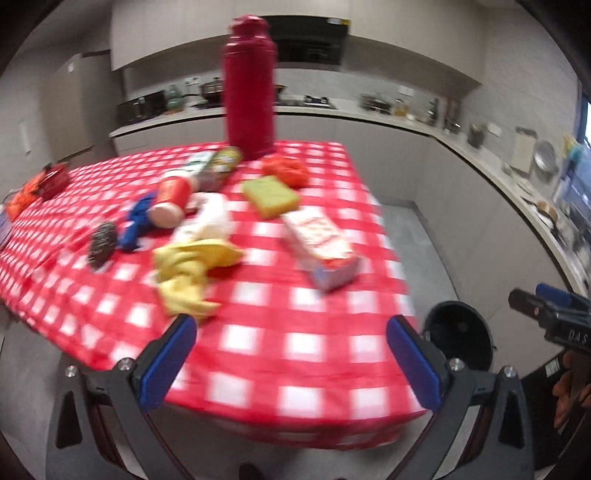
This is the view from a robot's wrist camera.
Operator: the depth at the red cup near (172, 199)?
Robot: 29.8 cm from the camera.
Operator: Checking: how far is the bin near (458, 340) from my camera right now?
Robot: It's 48.2 cm away.
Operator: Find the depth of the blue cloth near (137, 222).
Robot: About 28.9 cm from the camera.
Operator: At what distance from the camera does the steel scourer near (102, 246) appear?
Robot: Somewhere near 25.6 cm.
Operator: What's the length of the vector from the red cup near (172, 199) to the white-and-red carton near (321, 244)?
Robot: Around 22.5 cm, point to point.
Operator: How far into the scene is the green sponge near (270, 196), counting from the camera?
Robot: Somewhere near 35.1 cm.
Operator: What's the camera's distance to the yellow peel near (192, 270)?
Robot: It's about 21.7 cm away.
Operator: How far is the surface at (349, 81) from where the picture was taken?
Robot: It's 161.6 cm away.
